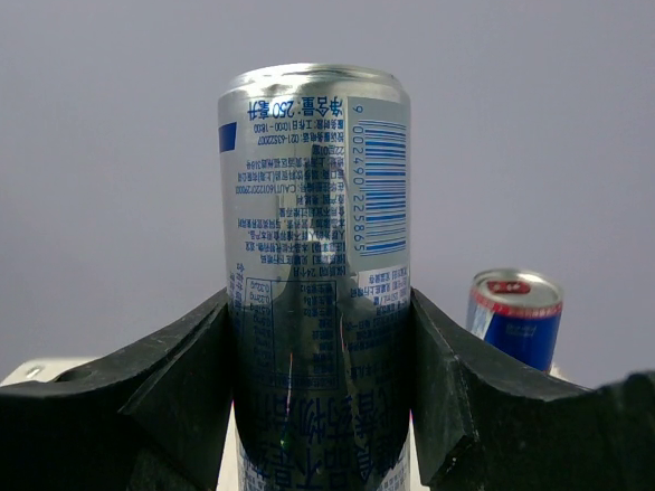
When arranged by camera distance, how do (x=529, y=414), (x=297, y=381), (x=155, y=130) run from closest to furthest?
(x=529, y=414) → (x=297, y=381) → (x=155, y=130)

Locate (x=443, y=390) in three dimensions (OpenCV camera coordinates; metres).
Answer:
(0.023, 0.029, 0.087)

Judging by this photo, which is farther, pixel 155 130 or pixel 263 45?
pixel 155 130

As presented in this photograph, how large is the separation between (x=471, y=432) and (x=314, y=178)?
6.1 cm

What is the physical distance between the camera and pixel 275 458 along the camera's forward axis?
4.38 inches

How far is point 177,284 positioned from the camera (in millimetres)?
537

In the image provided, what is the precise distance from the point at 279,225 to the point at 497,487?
6.7 cm

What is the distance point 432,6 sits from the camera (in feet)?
1.360

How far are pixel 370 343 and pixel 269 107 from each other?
61mm

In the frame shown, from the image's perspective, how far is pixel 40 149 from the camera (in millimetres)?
480

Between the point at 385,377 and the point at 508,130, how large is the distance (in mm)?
407

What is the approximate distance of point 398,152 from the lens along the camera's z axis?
0.112 metres

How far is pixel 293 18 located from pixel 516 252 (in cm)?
34.5

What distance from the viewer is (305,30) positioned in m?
0.431

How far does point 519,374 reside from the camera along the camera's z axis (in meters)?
0.076

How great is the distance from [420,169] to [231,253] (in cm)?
38.7

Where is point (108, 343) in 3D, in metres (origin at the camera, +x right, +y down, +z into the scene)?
(-0.279, 0.126, 0.565)

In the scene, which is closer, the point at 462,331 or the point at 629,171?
the point at 462,331

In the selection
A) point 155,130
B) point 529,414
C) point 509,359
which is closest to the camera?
point 529,414

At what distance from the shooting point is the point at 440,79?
0.438 meters

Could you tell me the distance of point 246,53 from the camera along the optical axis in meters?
0.440

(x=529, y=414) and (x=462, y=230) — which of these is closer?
(x=529, y=414)

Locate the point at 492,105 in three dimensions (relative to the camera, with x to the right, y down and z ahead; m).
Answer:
(0.168, -0.142, 0.442)
